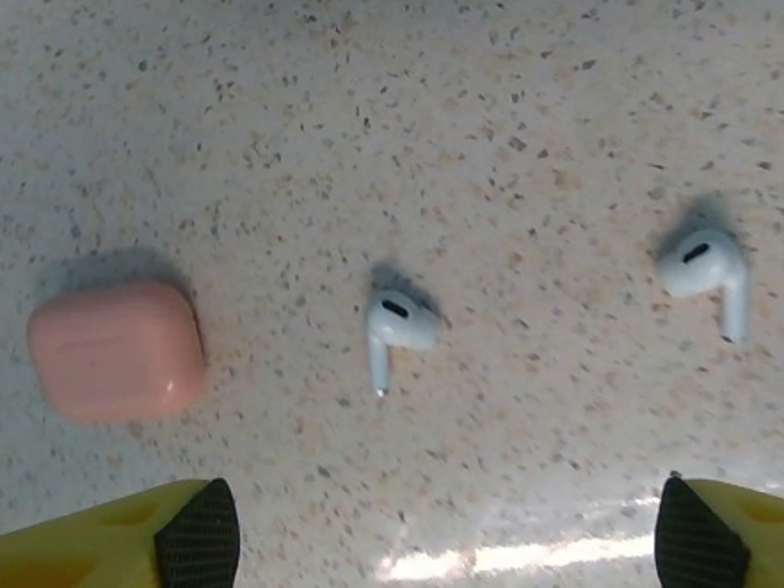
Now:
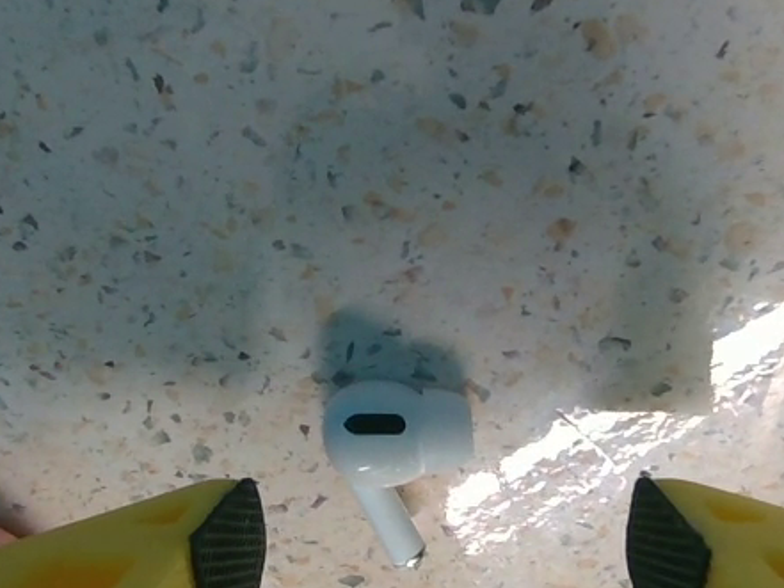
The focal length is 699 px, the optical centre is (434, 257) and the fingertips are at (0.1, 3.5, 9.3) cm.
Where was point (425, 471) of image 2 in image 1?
[408, 344]
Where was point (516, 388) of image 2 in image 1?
[469, 327]
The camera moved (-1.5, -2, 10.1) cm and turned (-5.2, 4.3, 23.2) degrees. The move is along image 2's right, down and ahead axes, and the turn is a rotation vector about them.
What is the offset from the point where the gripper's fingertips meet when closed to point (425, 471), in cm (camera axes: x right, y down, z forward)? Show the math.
In image 1: (408, 344)
Lens distortion: small
With the camera's turn undone = (408, 344) rotated by (5.2, -4.3, -23.2) degrees = (381, 296)
Parallax in y = 296 − 471 = -175 px
Pixels from centre = 296 − 257 = 39 px
Depth = (focal length × move down − pixels from centre × move ahead) ÷ parallax = (699 × (-2) − 39 × 10.1) ÷ (-175) = (-1398 − 393.9) ÷ (-175) = -1791.9 ÷ (-175) = 10.2 cm
Right of the camera = (x − centre x) × depth ÷ focal length = (425 − 434) × 10.2 ÷ 699 = -0.1 cm
Down from the camera = (y − centre y) × depth ÷ focal length = (471 − 257) × 10.2 ÷ 699 = 3.1 cm
Offset = (right, down, depth) − fingertips = (-0.1, 3.1, 10.2) − (0.1, 3.5, 9.3) = (-0.2, -0.4, 0.9) cm
Would closing now pinch that exact spot? maybe
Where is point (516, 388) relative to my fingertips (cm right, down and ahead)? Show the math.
In image 1: (469, 327)
Lens distortion: small
With the camera's turn undone = (469, 327) rotated by (5.2, -4.3, -23.2) degrees = (430, 256)
Parallax in y = 256 − 388 = -132 px
Pixels from centre = 256 − 257 = -1 px
Depth = (focal length × move down − pixels from centre × move ahead) ÷ parallax = (699 × (-2) − (-1) × 10.1) ÷ (-132) = (-1398 − (-10.1)) ÷ (-132) = -1387.9 ÷ (-132) = 10.5 cm
Right of the camera = (x − centre x) × depth ÷ focal length = (516 − 434) × 10.5 ÷ 699 = 1.2 cm
Down from the camera = (y − centre y) × depth ÷ focal length = (388 − 257) × 10.5 ÷ 699 = 2.0 cm
Offset = (right, down, depth) − fingertips = (1.2, 2.0, 10.5) − (0.1, 3.5, 9.3) = (1.1, -1.5, 1.2) cm
Would closing now pinch that exact spot? no
